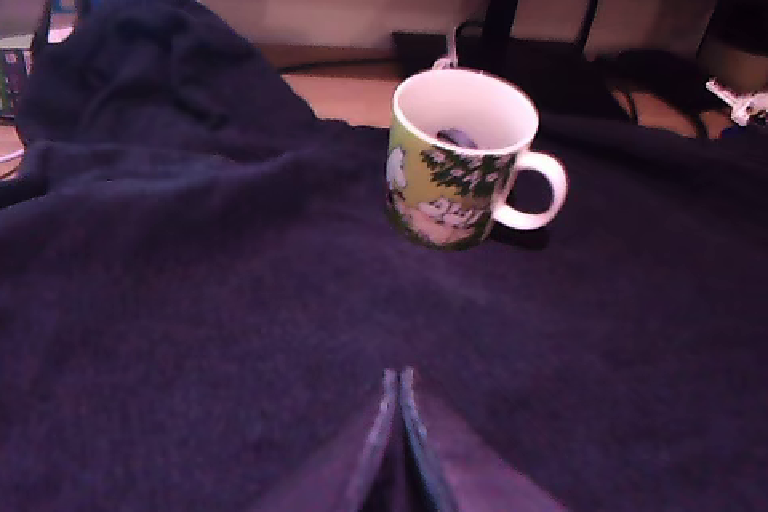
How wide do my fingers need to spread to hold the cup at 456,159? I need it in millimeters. 112 mm
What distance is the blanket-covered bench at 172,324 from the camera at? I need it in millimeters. 349 mm
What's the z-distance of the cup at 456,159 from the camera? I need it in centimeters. 38.3 cm
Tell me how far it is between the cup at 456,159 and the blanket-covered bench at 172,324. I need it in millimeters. 168 mm
